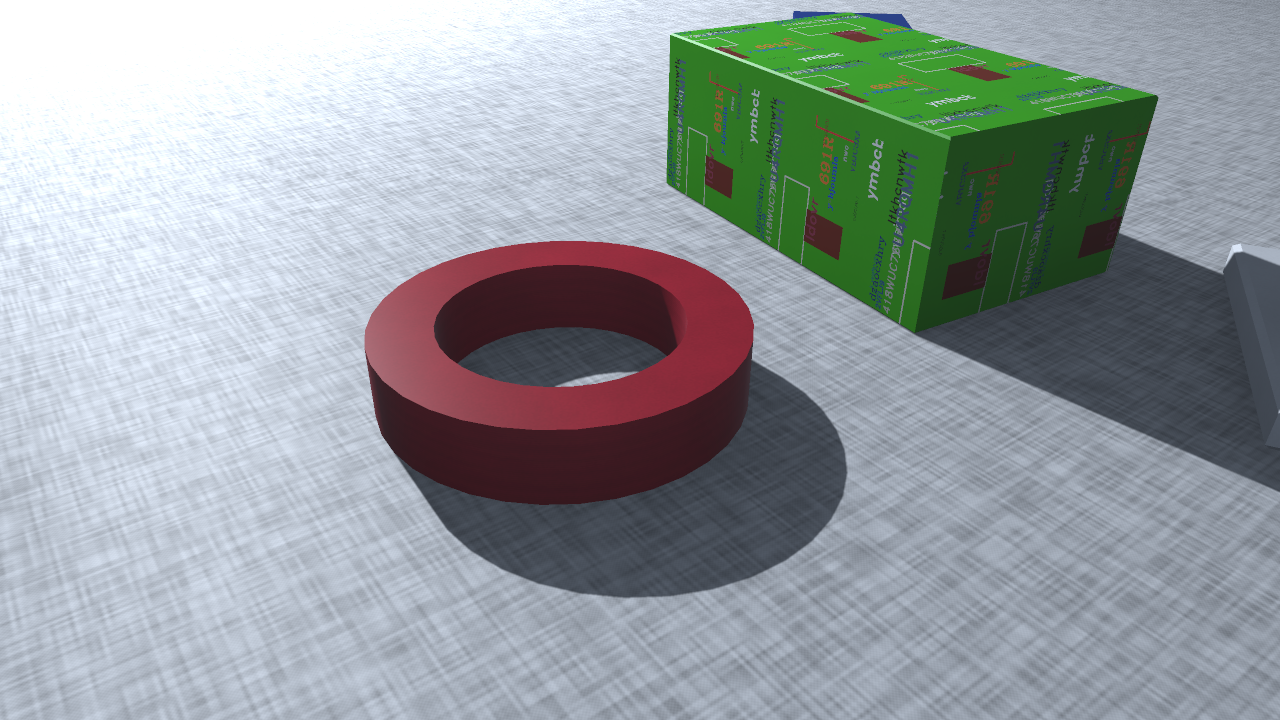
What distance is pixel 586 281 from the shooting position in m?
0.319

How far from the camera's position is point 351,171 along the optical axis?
46.0 cm

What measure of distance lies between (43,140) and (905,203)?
17.59 inches

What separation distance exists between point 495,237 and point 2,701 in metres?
0.246

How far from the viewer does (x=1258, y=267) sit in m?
0.341

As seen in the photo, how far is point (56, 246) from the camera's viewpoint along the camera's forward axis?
0.382 m

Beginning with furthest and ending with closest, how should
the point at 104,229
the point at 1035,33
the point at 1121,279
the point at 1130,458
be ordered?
the point at 1035,33
the point at 104,229
the point at 1121,279
the point at 1130,458

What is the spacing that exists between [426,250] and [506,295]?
3.25 inches

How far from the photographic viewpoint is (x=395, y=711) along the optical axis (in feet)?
0.627

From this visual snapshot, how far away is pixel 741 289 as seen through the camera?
35.5 cm

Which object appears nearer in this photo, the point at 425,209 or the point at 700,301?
the point at 700,301

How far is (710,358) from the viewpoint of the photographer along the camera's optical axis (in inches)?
10.43

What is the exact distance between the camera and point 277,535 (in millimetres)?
236

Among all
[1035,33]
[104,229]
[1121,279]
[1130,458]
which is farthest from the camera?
[1035,33]

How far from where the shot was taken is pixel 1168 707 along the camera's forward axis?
19.4 cm

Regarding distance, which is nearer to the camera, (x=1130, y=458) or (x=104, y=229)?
(x=1130, y=458)

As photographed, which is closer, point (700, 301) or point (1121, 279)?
point (700, 301)

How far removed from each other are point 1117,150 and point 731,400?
7.28 inches

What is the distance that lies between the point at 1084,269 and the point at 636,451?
0.710ft

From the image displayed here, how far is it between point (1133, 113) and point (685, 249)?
0.170m

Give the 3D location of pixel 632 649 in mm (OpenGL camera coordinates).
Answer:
(-2, -63, -205)

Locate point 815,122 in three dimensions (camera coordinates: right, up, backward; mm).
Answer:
(64, 87, -344)

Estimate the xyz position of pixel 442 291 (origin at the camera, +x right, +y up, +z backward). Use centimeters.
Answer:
(-6.3, 2.2, -29.9)
